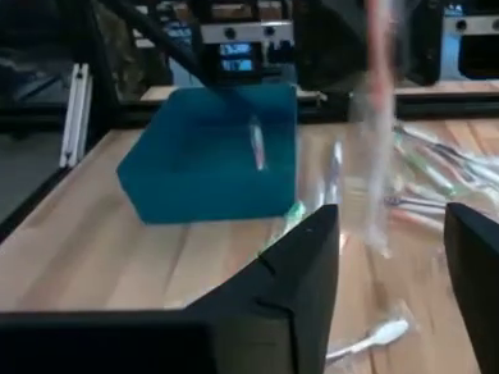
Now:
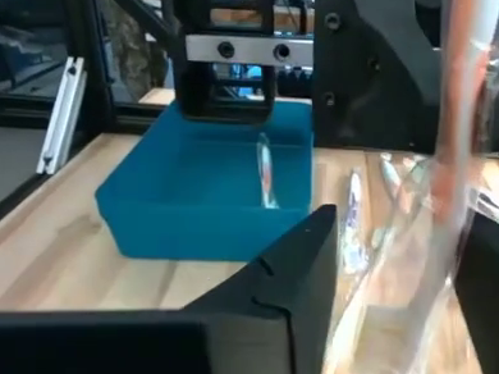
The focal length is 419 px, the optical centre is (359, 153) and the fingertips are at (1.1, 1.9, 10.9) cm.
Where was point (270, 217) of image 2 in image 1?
[265, 178]
